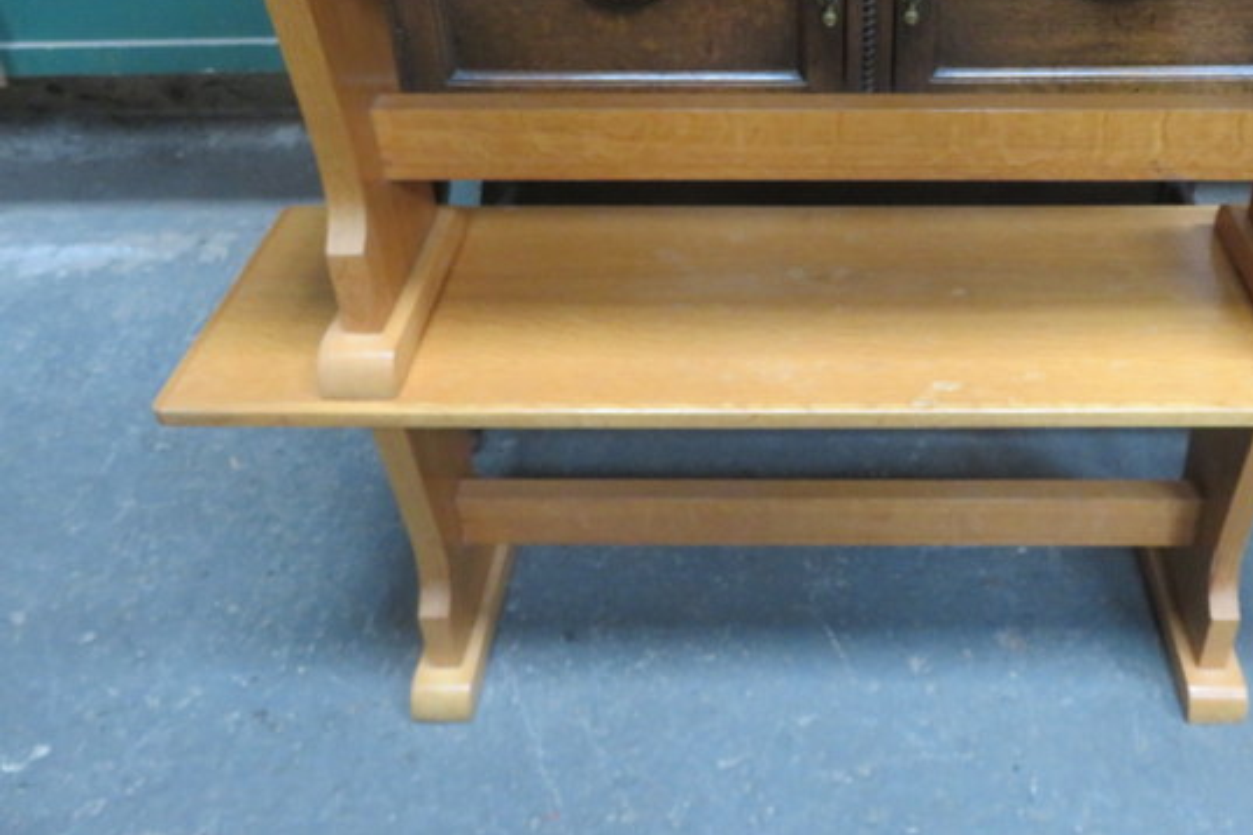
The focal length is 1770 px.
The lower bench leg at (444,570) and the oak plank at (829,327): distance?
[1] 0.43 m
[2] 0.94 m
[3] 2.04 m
1

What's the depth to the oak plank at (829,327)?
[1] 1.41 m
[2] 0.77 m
1

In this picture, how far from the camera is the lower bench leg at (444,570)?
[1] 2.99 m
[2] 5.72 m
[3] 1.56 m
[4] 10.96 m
3

